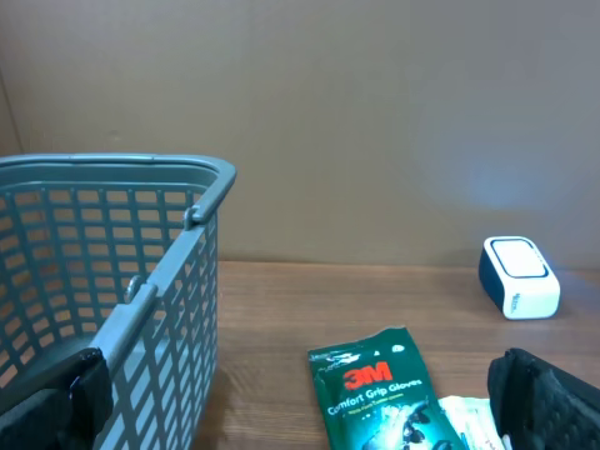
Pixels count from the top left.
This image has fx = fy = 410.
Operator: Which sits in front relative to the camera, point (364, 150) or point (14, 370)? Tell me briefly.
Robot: Point (14, 370) is closer.
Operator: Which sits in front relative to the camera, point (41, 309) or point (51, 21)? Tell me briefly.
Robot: Point (41, 309) is closer.
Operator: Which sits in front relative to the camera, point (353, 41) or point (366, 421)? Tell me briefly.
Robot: Point (366, 421) is closer.
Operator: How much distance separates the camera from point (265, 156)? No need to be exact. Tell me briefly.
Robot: Close to 71 cm.
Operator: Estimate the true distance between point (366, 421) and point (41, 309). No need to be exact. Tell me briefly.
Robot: That's roughly 44 cm.
